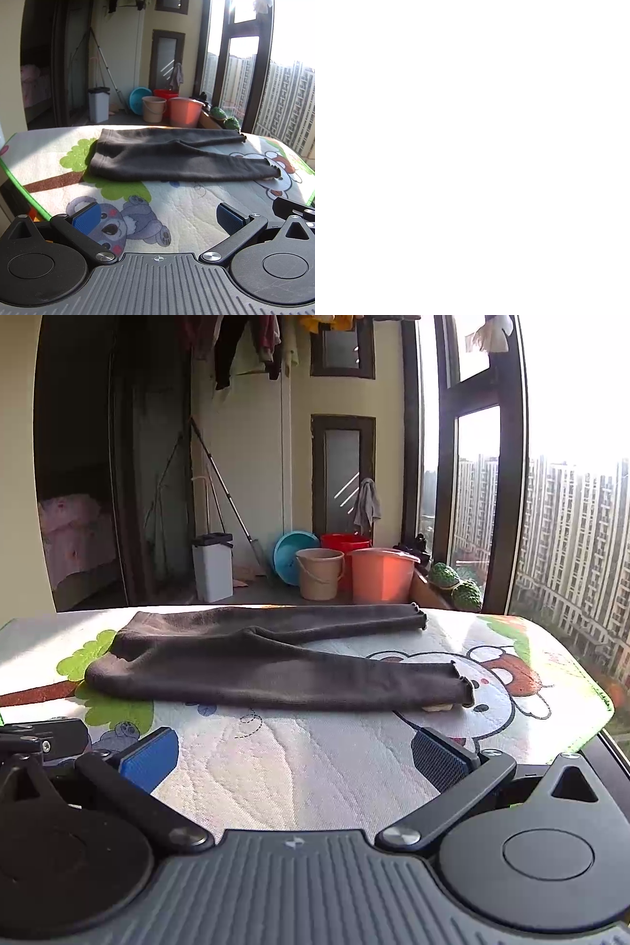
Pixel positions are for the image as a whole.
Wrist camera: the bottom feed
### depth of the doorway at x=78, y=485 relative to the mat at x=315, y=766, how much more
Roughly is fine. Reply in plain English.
Close to 4 feet.

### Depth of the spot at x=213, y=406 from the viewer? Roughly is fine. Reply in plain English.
That's 7 feet.

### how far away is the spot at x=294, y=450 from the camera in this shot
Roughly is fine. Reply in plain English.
Looks like 7 feet.

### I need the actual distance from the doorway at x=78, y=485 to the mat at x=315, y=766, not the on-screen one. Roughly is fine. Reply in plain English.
Looks like 7 feet.

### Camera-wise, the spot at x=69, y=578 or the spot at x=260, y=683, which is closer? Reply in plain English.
That's the spot at x=260, y=683.

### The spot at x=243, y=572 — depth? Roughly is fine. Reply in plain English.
About 8 feet from the camera.

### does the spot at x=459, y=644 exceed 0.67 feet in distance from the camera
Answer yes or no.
Yes

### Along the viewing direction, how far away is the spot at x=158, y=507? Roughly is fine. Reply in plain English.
About 7 feet.

